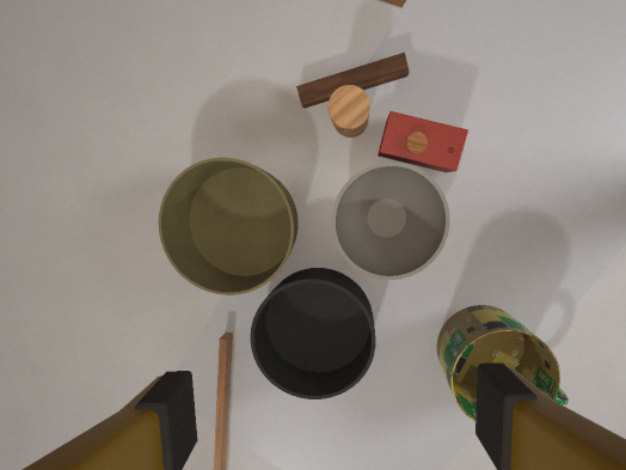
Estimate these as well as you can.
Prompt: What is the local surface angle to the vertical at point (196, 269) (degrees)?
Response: 4

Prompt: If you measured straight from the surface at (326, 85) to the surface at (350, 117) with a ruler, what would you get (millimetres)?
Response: 72

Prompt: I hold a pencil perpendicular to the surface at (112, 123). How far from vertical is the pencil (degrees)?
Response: 0

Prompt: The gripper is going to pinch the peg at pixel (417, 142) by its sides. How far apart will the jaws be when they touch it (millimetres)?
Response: 18

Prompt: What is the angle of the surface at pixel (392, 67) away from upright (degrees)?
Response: 90

